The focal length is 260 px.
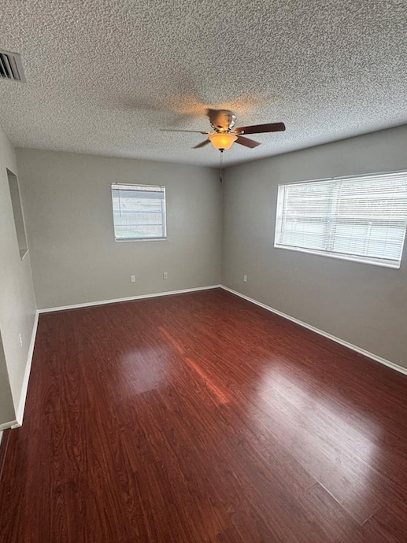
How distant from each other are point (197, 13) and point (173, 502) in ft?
7.86

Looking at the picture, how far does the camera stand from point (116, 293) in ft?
15.1

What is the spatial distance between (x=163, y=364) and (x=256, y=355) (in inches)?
40.8

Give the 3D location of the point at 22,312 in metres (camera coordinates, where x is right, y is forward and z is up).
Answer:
(-1.88, 2.77, -0.43)

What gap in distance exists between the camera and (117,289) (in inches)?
182

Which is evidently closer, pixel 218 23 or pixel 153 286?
pixel 218 23

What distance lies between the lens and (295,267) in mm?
3708

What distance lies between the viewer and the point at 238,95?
1.91 metres

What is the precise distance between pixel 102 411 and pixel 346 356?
100 inches

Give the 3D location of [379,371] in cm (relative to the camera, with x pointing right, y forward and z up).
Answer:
(181, 255, -103)

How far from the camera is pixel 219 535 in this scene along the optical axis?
4.11 ft

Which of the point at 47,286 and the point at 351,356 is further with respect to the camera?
the point at 47,286

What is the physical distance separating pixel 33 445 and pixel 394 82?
3397 mm

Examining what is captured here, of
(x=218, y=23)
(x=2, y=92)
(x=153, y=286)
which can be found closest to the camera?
(x=218, y=23)

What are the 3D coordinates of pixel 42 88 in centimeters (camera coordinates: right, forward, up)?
(-112, 187, 127)

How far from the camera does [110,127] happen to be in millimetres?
2707

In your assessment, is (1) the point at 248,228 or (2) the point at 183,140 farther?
(1) the point at 248,228

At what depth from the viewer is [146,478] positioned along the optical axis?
1548 millimetres

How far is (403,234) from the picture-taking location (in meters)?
2.47

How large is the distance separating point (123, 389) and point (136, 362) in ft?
1.42

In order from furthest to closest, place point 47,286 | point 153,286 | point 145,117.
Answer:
point 153,286, point 47,286, point 145,117

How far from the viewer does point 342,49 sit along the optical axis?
1.32 meters

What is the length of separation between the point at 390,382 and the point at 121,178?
4478mm
